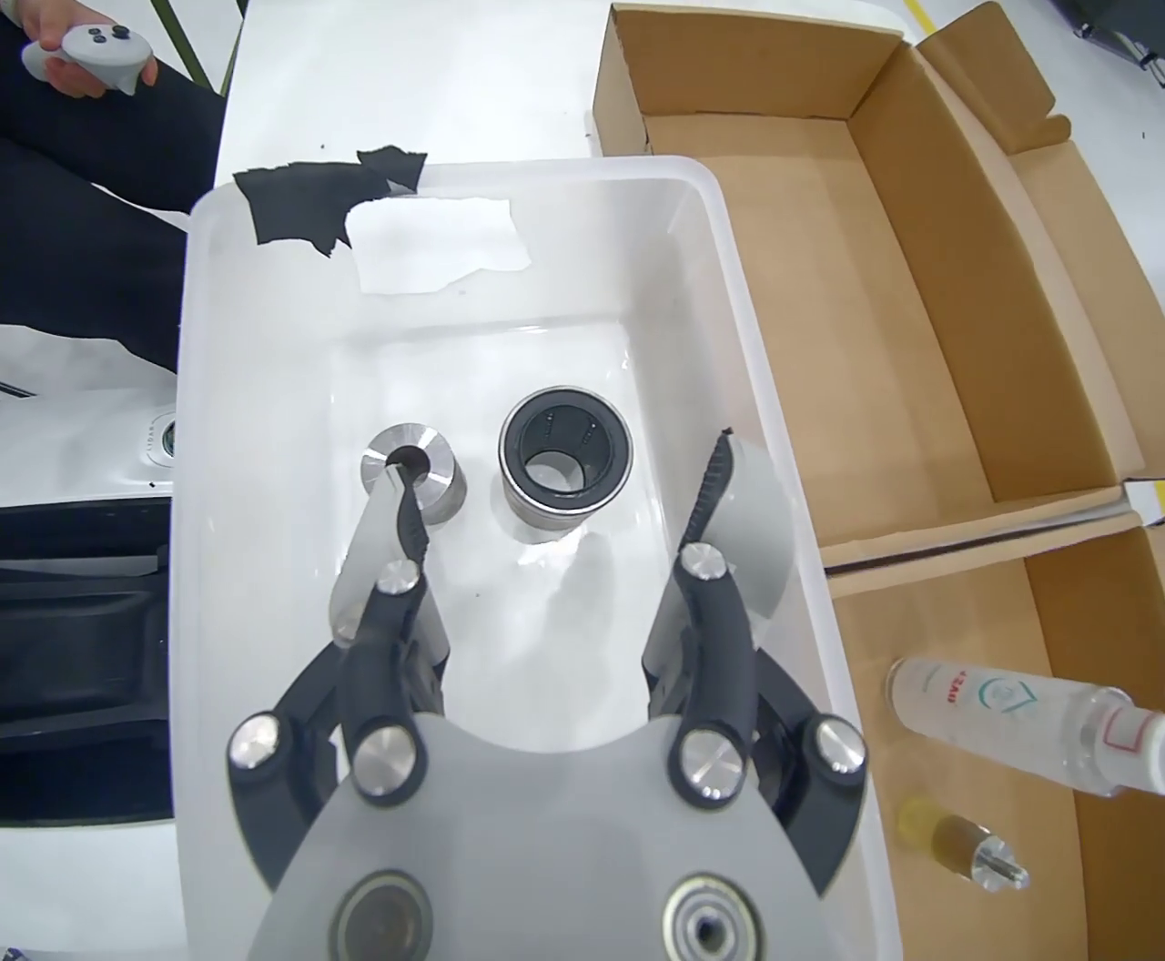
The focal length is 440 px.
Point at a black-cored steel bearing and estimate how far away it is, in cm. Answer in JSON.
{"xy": [557, 517], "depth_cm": 17.0}
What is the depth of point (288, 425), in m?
0.211
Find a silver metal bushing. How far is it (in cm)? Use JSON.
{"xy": [441, 474], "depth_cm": 17.7}
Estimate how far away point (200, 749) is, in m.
0.118
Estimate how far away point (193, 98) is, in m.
0.419
